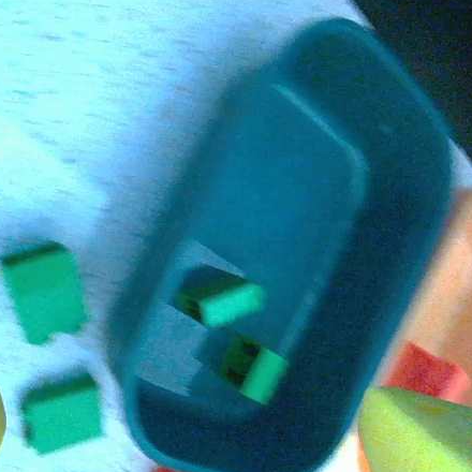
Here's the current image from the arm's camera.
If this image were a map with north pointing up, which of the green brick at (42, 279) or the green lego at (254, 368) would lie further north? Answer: The green brick
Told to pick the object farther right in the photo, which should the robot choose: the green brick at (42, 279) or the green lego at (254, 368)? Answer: The green lego
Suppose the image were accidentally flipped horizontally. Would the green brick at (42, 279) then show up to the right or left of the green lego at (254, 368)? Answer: Right
